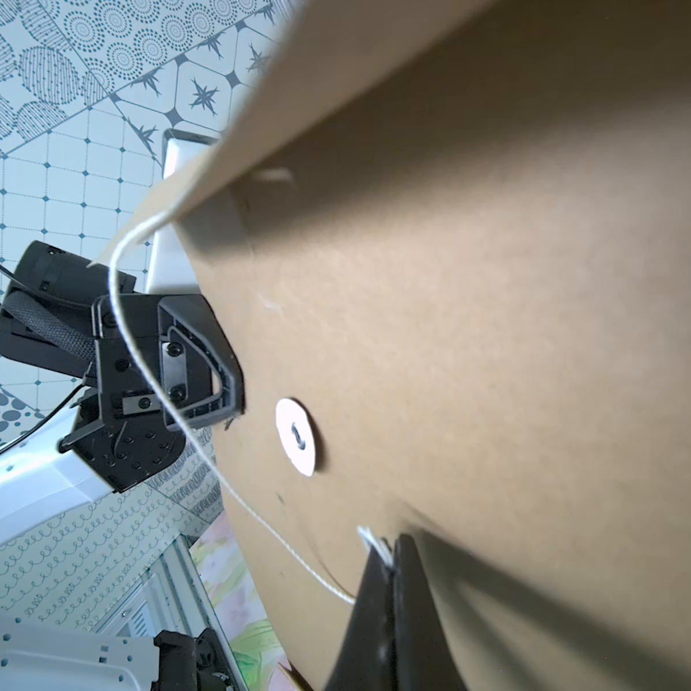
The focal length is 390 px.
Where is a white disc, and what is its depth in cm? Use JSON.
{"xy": [294, 425], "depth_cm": 12.9}
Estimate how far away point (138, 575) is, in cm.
72.4
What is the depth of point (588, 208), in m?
0.04
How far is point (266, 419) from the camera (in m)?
0.16
